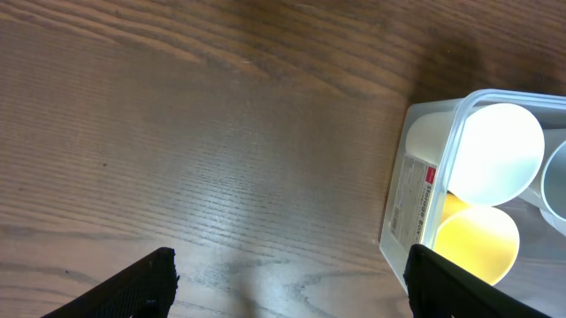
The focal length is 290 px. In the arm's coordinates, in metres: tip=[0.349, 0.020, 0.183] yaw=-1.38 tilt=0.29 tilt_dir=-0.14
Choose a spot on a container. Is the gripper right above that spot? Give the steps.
Container: pixel (411, 199)
Spot straight below the gripper: (264, 158)
Error right in the image ≈ 0.125 m
Error up in the image ≈ -0.026 m
Image right, in the arm's axes = (cos(yaw), sin(yaw)) = (cos(-1.38), sin(-1.38)) = (0.190, -0.982)
Image up, in the arm's axes = (-sin(yaw), cos(yaw)) = (0.982, 0.190)
Move = error right × image right + error up × image up = 0.125 × (0.190, -0.982) + (-0.026) × (0.982, 0.190) = (-0.002, -0.128) m
New position = tip + move = (0.349, 0.020) + (-0.002, -0.128) = (0.347, -0.108) m
Distance to move = √((-0.002)² + (-0.128)²) = 0.128 m
Lined up (within 0.02 m)? 0.128 ≥ 0.02, so no
